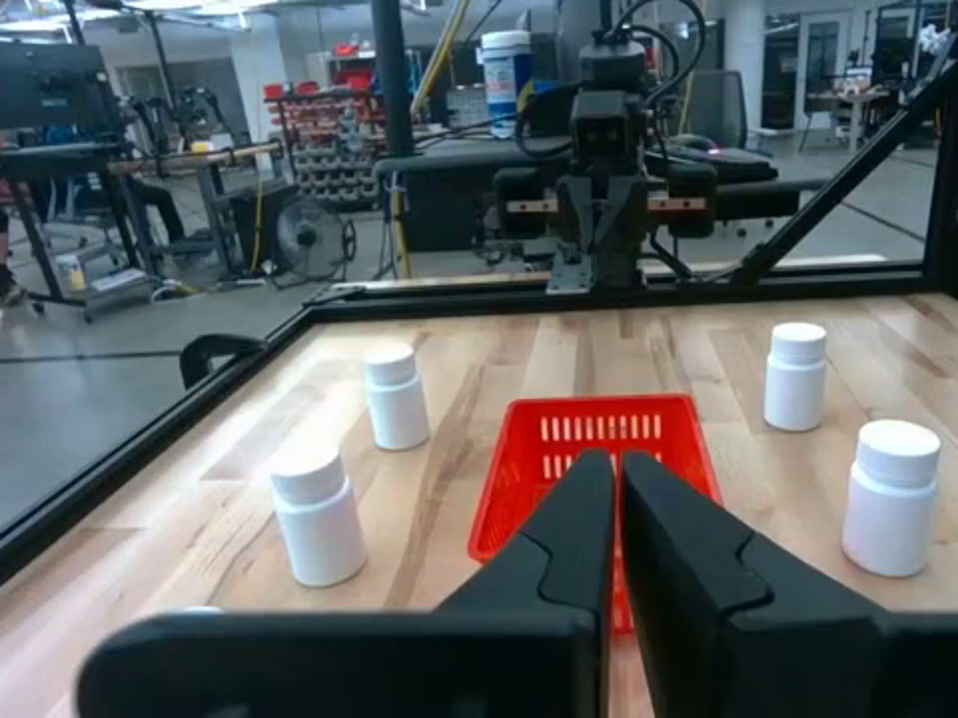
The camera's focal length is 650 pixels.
1. Fill the blank with left or right so the sentence is correct for the camera view: 'The gripper is not to the ___ of the bottle at <899, 447>.'
(A) left
(B) right
B
2. If the image is split into two equal columns numbered 0 and 1 from the left, which holds the bottle at <899, 447>, column 1 or column 0?
(A) column 1
(B) column 0
A
